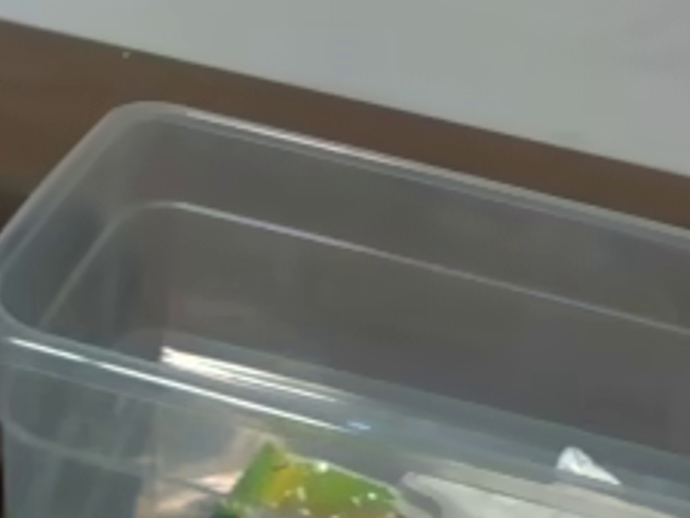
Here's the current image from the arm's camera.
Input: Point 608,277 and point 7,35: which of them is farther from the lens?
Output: Point 7,35 is further away.
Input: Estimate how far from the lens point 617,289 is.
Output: I'd estimate 324 millimetres.
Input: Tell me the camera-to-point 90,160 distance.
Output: Around 284 millimetres.
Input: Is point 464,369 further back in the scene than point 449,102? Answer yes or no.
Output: No
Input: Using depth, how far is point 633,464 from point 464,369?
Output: It's about 71 millimetres.
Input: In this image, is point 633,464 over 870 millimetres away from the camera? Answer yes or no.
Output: No
